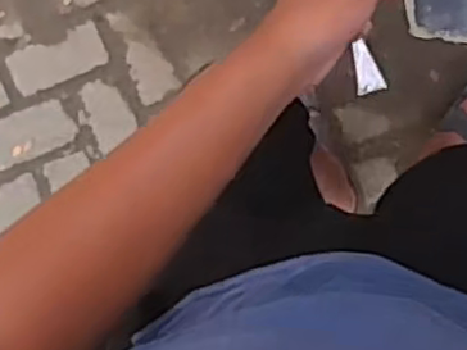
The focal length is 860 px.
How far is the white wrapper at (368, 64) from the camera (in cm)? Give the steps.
Endpoints: (357, 39), (373, 93)
Actual size ≈ 10.1 cm
Size in pixels = sqrt((373 - 357)^2 + (93 - 39)^2) = 56 px
Depth = focal length * actual size / size in pixels = 860 * 10.1 / 56 = 155.1 cm
